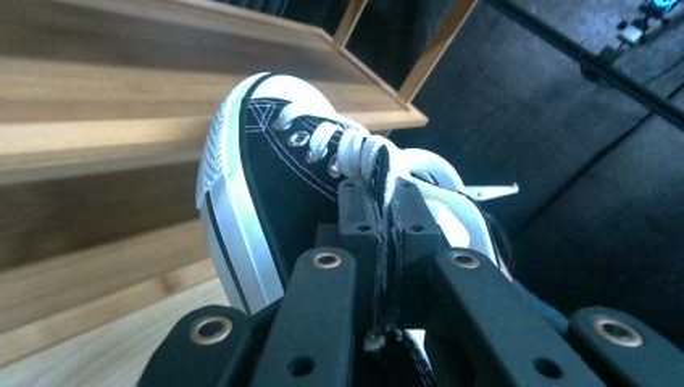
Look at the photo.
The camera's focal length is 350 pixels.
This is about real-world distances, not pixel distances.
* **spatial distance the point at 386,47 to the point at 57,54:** 143 cm.
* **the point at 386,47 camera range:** 149 cm.
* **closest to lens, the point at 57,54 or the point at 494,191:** The point at 57,54.
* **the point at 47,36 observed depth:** 21 cm.
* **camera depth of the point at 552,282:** 130 cm.
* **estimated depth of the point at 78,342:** 27 cm.
